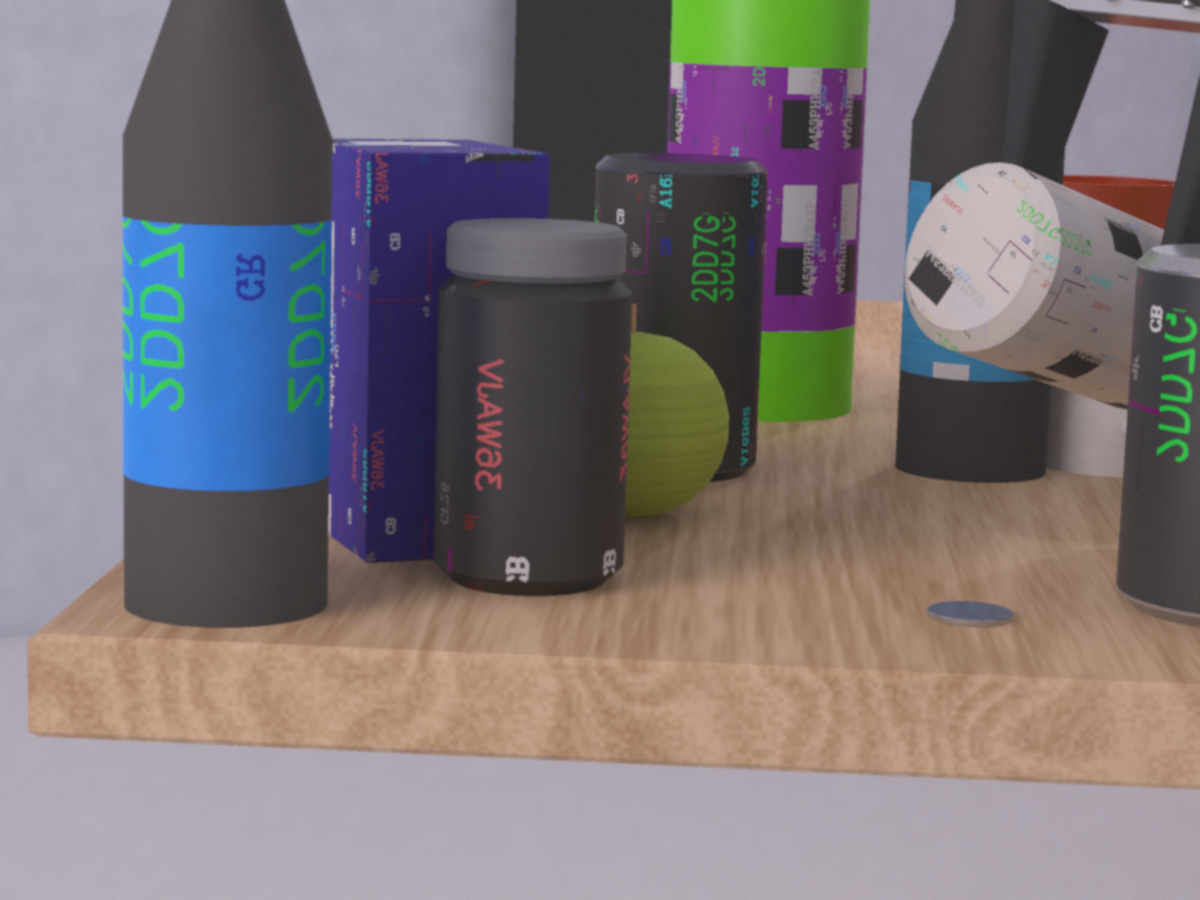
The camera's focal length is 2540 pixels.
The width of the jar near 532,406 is 5.9 centimetres.
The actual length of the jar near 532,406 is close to 11.4 centimetres.
